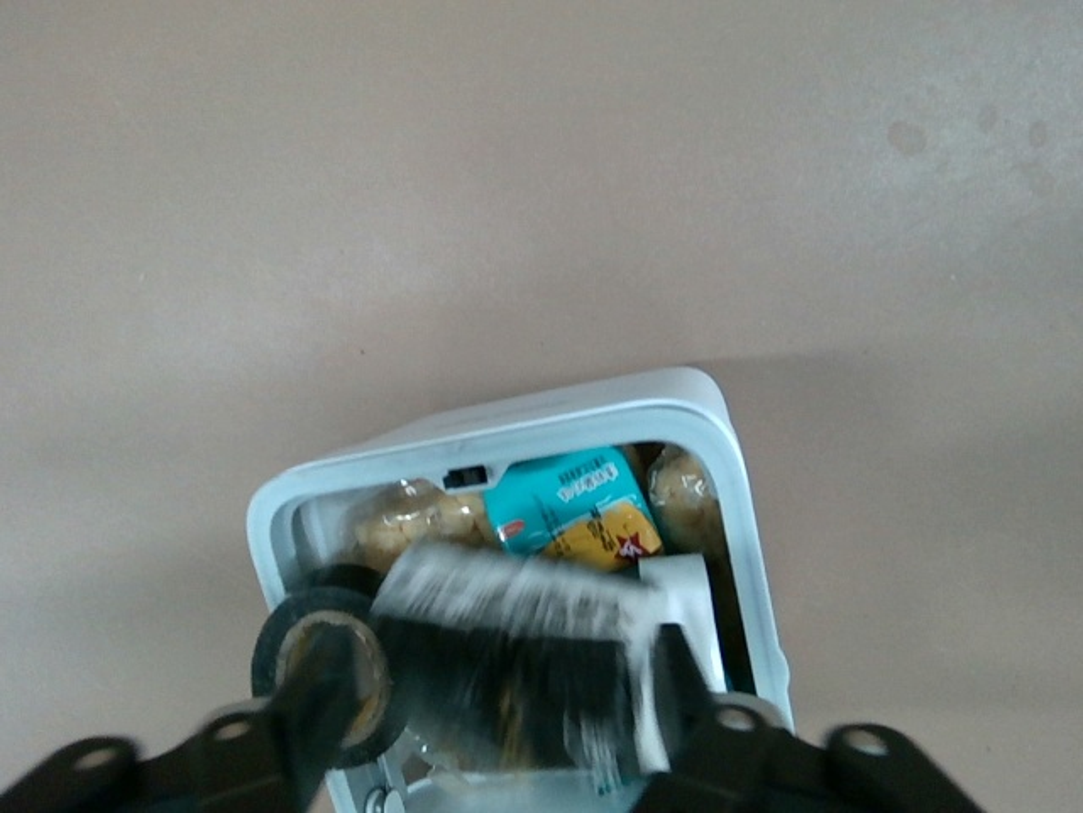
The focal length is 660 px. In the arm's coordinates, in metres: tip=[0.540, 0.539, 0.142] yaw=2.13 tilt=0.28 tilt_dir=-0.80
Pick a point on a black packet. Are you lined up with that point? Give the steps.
Black packet: pixel (527, 663)
Where the gripper would land: (521, 618)
Gap right in the picture ≈ 0.003 m
Gap up in the picture ≈ -0.011 m
Picture right, in the arm's axes = (cos(yaw), sin(yaw)) = (cos(2.13), sin(2.13)) = (-0.531, 0.848)
Picture up, in the arm's axes = (-sin(yaw), cos(yaw)) = (-0.848, -0.531)
Move = gap right × picture right + gap up × picture up = 0.003 × (-0.531, 0.848) + (-0.011) × (-0.848, -0.531) = (0.008, 0.008) m
Target = tip + move = (0.540, 0.539) + (0.008, 0.008) = (0.548, 0.547) m
Distance to move = √(0.008² + 0.008²) = 0.011 m
Lined up (within 0.02 m)? 0.011 < 0.02, so yes
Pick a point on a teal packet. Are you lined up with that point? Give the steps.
Teal packet: pixel (567, 510)
Where the gripper would land: (521, 618)
Gap right in the picture ≈ 0.007 m
Gap up in the picture ≈ 0.022 m
Picture right, in the arm's axes = (cos(yaw), sin(yaw)) = (cos(2.13), sin(2.13)) = (-0.531, 0.848)
Picture up, in the arm's axes = (-sin(yaw), cos(yaw)) = (-0.848, -0.531)
Move = gap right × picture right + gap up × picture up = 0.007 × (-0.531, 0.848) + 0.022 × (-0.848, -0.531) = (-0.022, -0.006) m
Target = tip + move = (0.540, 0.539) + (-0.022, -0.006) = (0.518, 0.533) m
Distance to move = √((-0.022)² + (-0.006)²) = 0.023 m
Lined up (within 0.02 m)? 0.023 ≥ 0.02, so no
